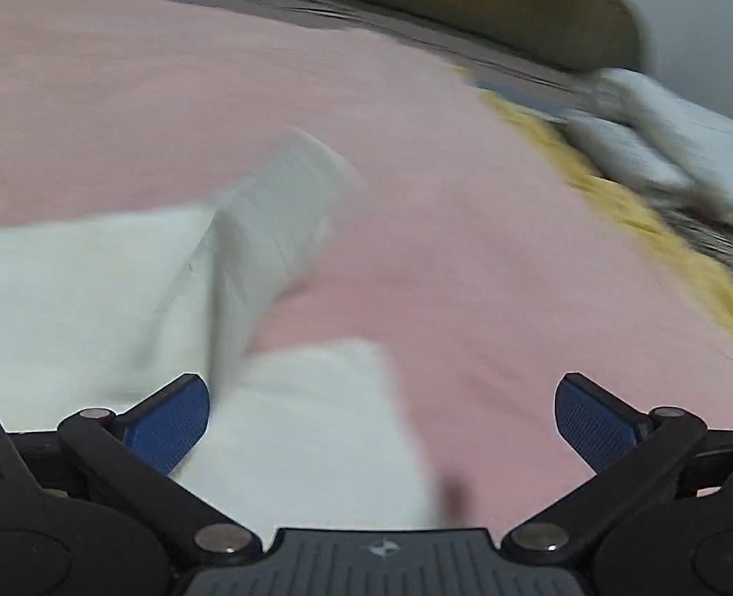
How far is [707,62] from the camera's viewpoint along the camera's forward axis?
151.1 cm

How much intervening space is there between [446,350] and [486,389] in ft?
0.090

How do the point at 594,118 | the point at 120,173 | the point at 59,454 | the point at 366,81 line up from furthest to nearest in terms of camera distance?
the point at 594,118, the point at 366,81, the point at 120,173, the point at 59,454

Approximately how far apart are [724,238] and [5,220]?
878 mm

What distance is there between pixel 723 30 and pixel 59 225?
2.064 m

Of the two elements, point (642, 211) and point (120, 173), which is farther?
point (642, 211)

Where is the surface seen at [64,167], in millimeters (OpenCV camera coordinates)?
(-170, -70, 260)

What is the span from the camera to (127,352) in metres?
0.190

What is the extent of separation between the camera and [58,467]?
0.082 meters

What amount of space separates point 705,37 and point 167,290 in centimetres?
206.2

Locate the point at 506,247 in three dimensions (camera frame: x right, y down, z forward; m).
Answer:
(0.095, -0.034, 0.356)

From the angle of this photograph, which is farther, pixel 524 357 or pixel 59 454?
pixel 524 357

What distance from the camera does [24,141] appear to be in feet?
0.868

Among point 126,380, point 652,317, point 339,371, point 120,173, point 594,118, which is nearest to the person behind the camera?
point 126,380

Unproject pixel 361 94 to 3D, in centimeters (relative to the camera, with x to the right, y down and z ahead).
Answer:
(-0.6, -19.8, 49.7)

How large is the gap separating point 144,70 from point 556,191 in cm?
38.6

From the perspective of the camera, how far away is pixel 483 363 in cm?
25.5

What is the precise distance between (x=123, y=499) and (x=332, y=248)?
0.742ft

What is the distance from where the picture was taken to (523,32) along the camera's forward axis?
1.425 m

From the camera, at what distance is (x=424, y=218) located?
0.347 metres

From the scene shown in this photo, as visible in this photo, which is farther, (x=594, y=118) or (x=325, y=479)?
(x=594, y=118)

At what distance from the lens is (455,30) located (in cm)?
140.1

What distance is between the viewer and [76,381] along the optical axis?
17.2cm
